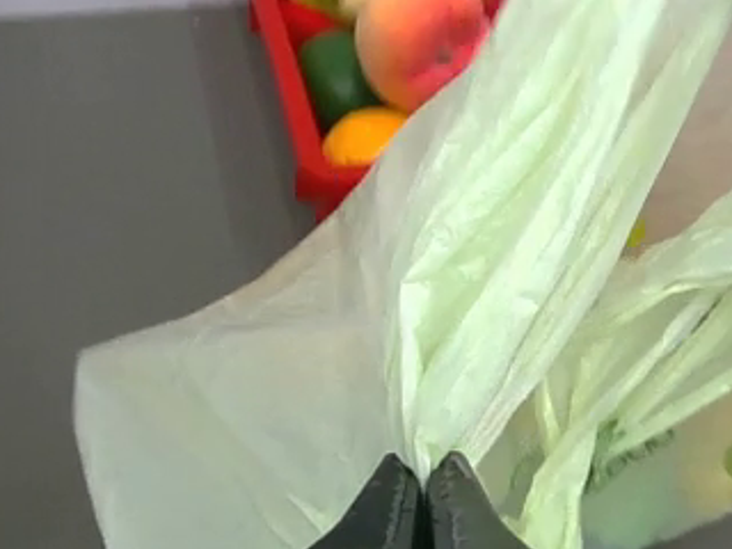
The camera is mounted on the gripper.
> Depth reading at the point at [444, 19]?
489mm
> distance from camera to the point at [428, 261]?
138mm
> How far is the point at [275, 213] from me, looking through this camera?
552mm
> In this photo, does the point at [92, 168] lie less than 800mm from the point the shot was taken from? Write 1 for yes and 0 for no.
1
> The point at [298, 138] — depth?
484mm
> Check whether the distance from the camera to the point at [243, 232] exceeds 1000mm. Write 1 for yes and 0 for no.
0
